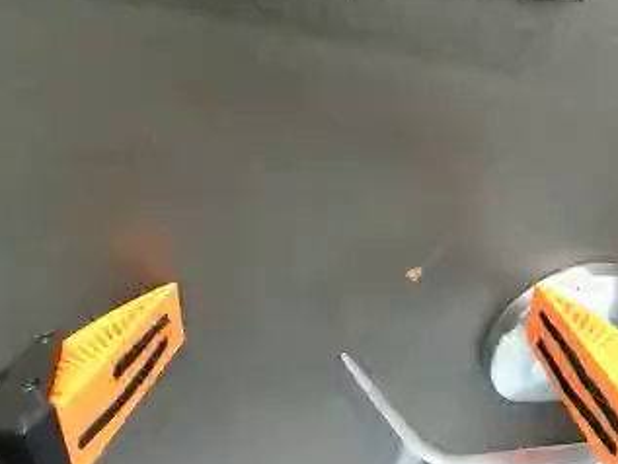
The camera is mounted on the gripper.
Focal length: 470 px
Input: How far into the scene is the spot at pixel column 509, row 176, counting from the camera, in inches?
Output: 6.7 inches
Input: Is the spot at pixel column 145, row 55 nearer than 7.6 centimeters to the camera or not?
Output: no
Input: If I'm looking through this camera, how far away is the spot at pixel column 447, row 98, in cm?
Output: 15.0 centimeters
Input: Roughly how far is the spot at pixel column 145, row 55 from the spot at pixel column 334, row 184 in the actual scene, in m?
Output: 0.072 meters
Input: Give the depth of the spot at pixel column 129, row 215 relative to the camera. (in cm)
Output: 15.9 centimeters
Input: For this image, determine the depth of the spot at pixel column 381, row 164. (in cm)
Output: 16.1 centimeters
